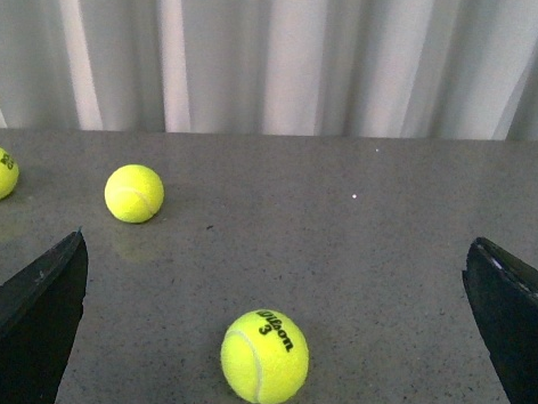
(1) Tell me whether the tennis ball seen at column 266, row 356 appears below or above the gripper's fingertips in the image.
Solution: The tennis ball seen at column 266, row 356 appears below the gripper's fingertips in the image.
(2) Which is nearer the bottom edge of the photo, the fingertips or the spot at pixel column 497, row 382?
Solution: The spot at pixel column 497, row 382 is nearer the bottom of the photo than the fingertips.
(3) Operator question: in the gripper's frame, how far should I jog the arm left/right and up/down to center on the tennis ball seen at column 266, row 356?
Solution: It's 1.6 centimeters right and 22.4 centimeters down.
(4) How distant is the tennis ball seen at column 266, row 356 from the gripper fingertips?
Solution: Looks like 25.9 centimeters.
